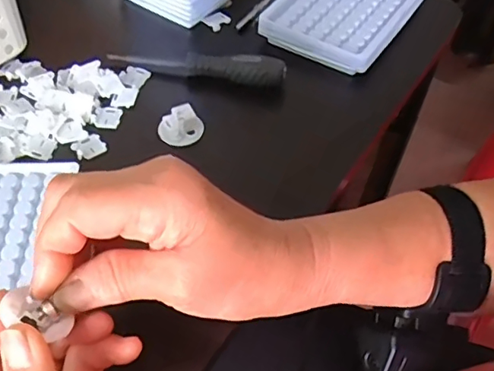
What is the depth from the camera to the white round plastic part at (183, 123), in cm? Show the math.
Opposite edges: (161, 141), (197, 115)
Real size across the line of sight ≈ 3.2 cm
Size in the image = √((197 - 161)² + (141 - 115)²) = 44 px
Focal length ≈ 530 px
Distance from the camera = focal length · real size / size in the image = 530 · 3.2 / 44 = 38.5 cm
